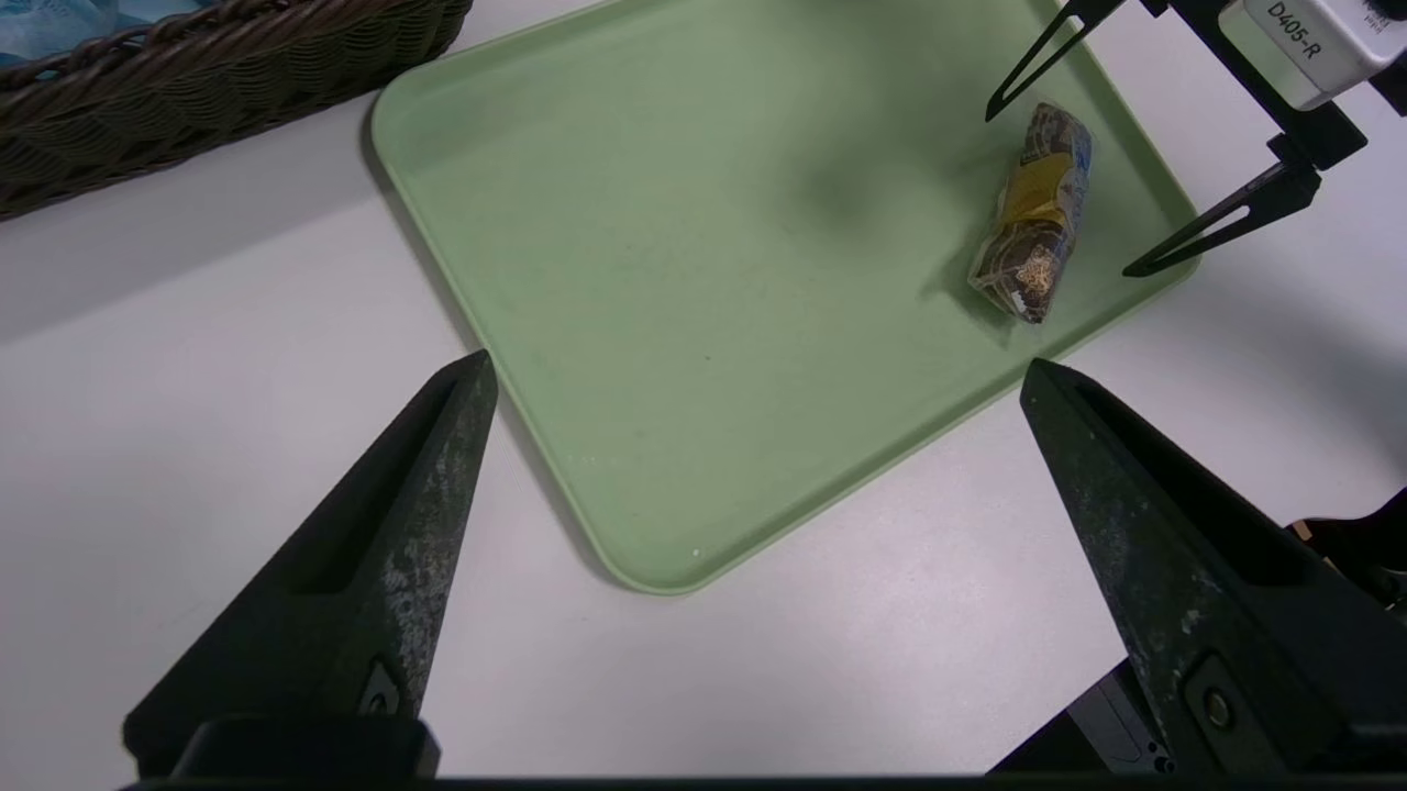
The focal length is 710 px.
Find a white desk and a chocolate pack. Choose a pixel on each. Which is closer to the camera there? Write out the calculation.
White desk: at (220, 286), depth ≈ 30.2 cm
Chocolate pack: at (1034, 213), depth ≈ 34.6 cm
Compare the depths: 30.2 < 34.6
Answer: white desk
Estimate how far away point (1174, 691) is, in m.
0.084
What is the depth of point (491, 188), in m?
0.330
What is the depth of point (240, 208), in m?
0.311
